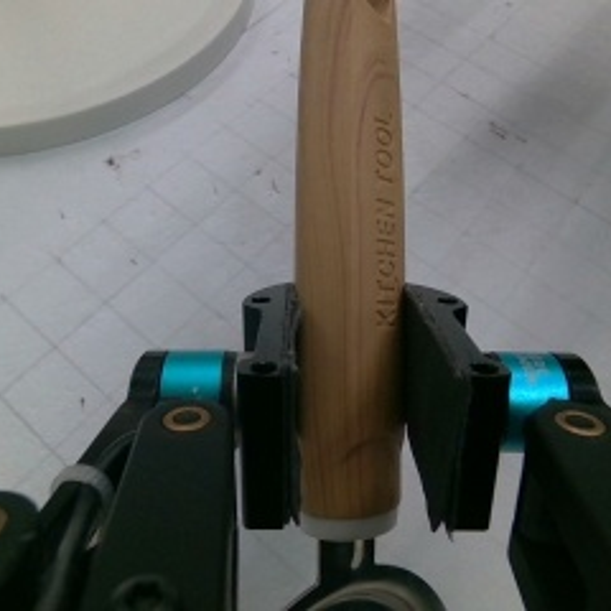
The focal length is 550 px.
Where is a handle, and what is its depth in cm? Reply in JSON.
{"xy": [350, 171], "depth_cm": 8.8}
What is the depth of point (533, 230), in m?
0.193
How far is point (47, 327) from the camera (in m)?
0.167
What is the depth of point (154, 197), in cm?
19.1
